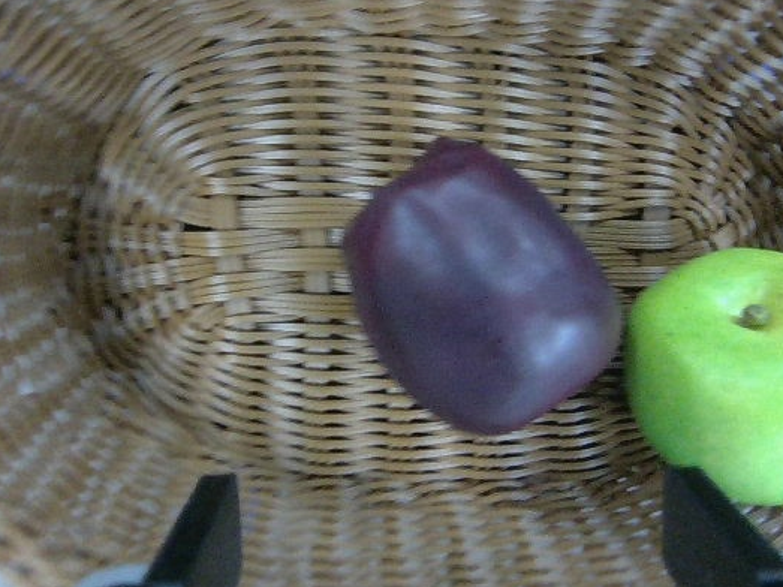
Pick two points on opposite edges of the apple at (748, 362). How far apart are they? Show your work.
True size ≈ 8.3 cm
Endpoints: (748, 249), (748, 503)
Size in pixels = 503 - 249 = 254 px
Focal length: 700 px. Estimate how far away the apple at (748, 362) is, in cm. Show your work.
Depth = focal length * true size / size in pixels = 700 * 8.3 / 254 = 22.9 cm
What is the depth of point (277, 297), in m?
0.254
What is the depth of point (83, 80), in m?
0.219
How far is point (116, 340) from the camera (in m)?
0.251
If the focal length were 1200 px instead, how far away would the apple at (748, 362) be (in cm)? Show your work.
Depth = focal length * true size / size in pixels = 1200 * 8.3 / 254 = 39.2 cm
